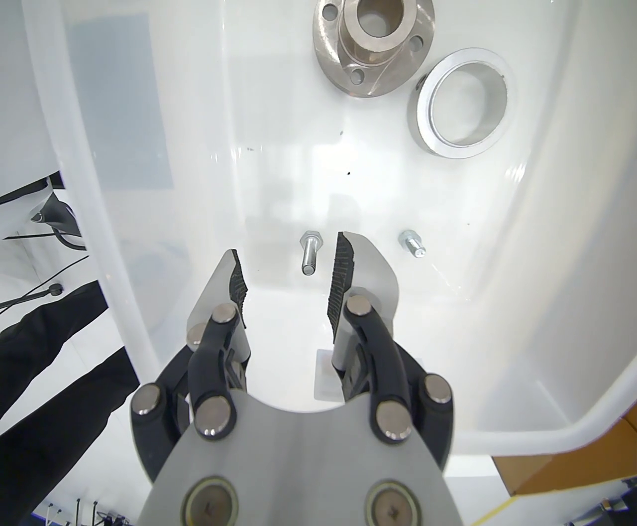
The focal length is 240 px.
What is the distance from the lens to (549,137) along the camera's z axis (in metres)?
0.12

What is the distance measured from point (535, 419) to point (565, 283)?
11.3cm

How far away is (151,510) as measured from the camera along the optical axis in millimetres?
42

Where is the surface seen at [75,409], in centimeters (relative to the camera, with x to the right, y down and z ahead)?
(-58.6, 39.8, 57.1)

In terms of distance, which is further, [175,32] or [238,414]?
[175,32]

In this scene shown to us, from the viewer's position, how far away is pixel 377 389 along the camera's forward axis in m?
0.06

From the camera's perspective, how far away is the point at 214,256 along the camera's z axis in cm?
17.5

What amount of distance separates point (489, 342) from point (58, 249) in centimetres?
138.7

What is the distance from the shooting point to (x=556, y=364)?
164 mm

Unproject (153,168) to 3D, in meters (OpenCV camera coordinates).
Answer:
(-0.096, -0.053, 0.149)

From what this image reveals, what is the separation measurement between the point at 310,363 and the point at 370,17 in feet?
0.79

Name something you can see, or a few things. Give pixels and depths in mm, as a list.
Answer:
- tray (74,149): 56 mm
- bolt (309,255): 152 mm

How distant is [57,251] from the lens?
951 millimetres

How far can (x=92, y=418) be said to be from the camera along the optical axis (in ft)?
1.98

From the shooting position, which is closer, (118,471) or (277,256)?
(277,256)

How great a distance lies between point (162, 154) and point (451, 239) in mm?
189

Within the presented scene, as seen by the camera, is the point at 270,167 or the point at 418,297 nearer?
the point at 270,167

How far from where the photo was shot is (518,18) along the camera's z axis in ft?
0.34
